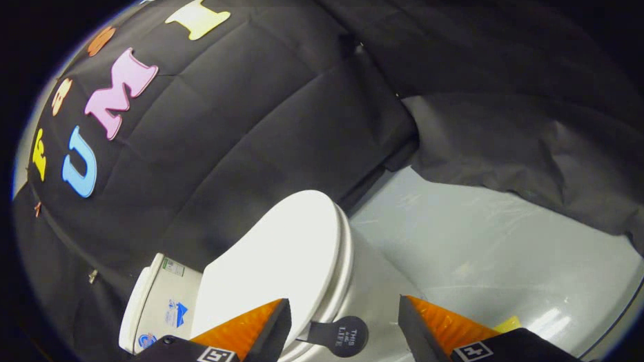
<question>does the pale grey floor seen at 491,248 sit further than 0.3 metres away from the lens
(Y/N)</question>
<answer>Y.</answer>
